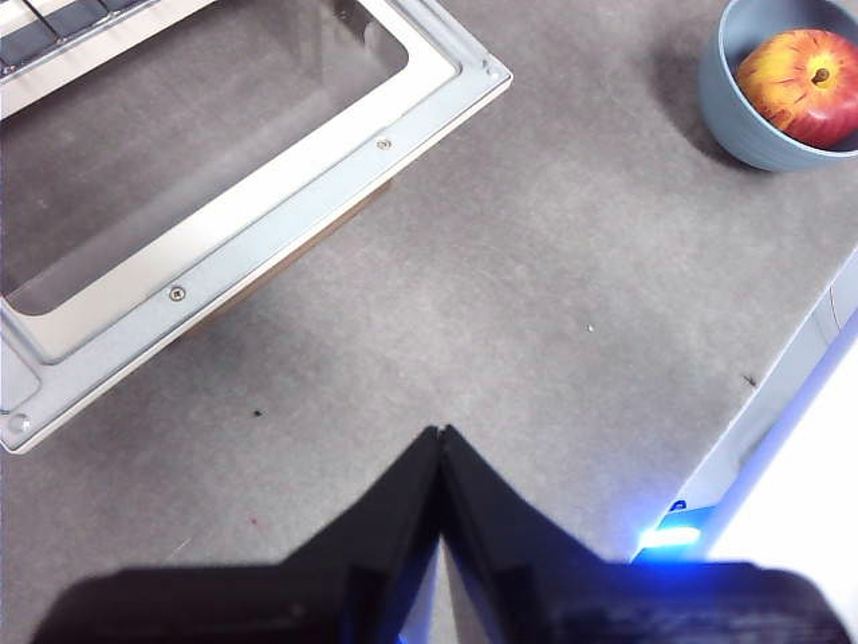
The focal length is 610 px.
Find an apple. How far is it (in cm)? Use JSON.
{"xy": [797, 79], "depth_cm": 35.1}
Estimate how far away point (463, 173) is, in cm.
35.6
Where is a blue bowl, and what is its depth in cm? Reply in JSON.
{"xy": [748, 23], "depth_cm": 38.9}
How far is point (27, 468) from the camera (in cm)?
26.9
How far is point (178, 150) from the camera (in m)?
0.326
